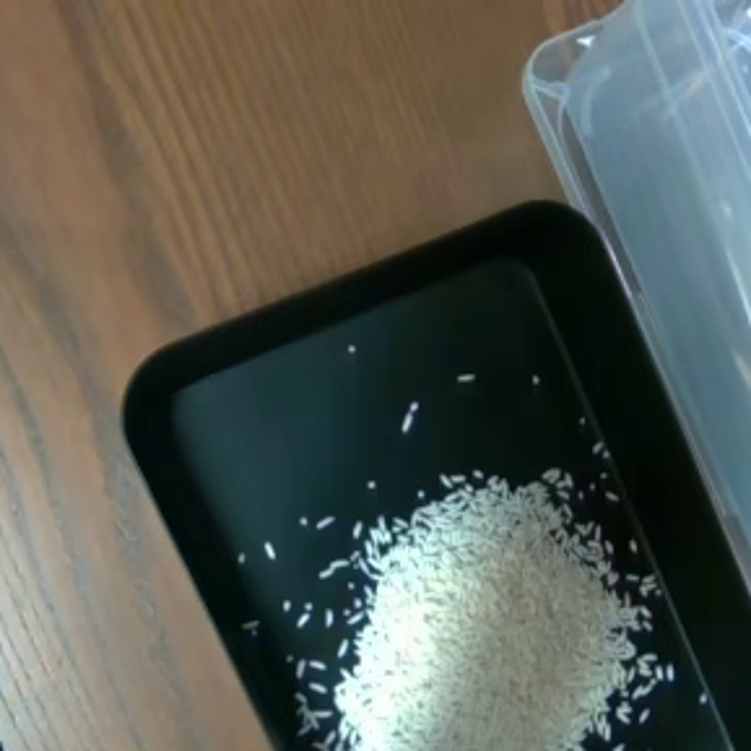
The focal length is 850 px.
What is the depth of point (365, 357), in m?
0.322
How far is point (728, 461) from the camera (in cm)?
34.9
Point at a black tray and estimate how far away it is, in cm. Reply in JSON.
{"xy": [263, 406], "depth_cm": 31.1}
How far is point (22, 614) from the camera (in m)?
0.288
